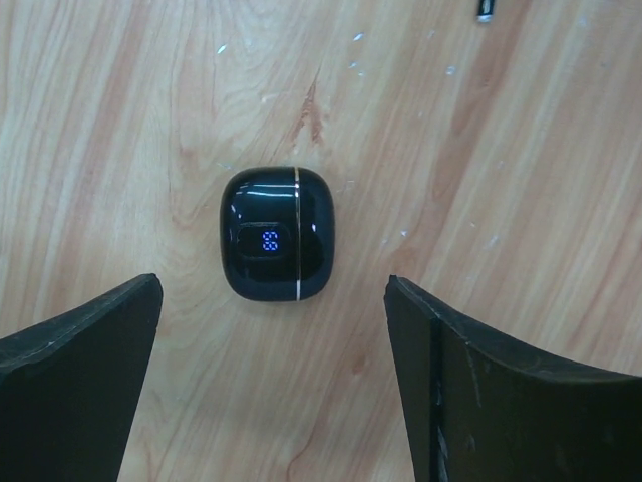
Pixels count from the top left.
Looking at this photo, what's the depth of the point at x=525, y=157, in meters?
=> 0.190
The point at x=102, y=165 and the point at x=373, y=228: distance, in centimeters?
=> 11.6
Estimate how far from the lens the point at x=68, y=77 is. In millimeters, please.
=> 160
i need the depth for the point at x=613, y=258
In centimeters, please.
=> 20.5
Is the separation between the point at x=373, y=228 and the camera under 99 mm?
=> no
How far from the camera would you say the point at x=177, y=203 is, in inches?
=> 6.9
